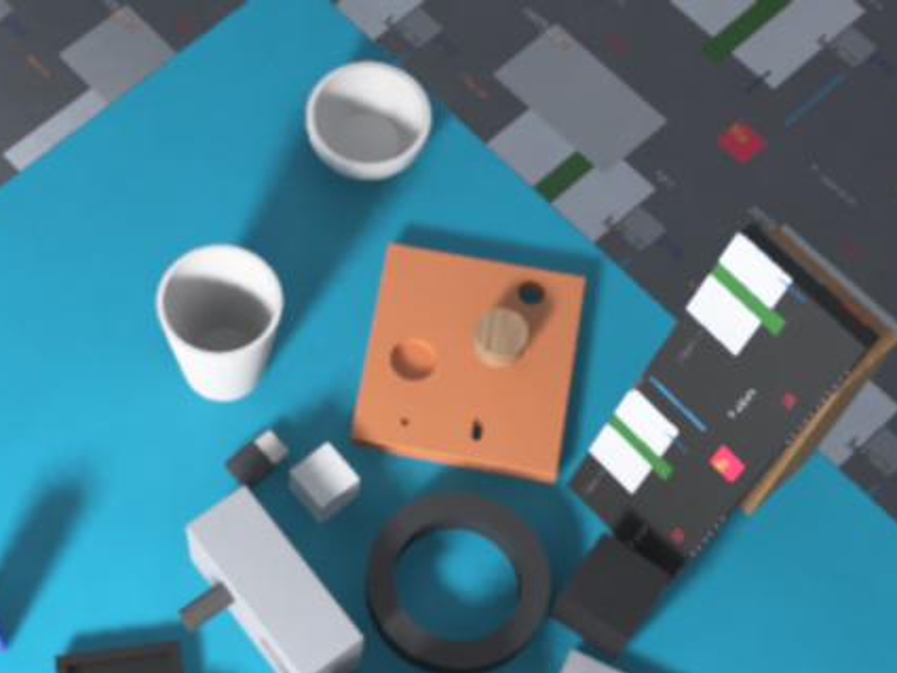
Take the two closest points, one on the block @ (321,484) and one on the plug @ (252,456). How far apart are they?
1.3 cm
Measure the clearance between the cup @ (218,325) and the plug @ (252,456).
3.1 cm
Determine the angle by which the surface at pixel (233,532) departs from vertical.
90 deg
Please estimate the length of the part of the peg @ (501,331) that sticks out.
1.8 cm
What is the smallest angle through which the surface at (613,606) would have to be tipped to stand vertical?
90 deg
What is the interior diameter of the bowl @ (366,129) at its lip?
7.3 cm
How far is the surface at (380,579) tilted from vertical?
90 deg
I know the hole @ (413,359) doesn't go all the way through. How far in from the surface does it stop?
0.9 cm
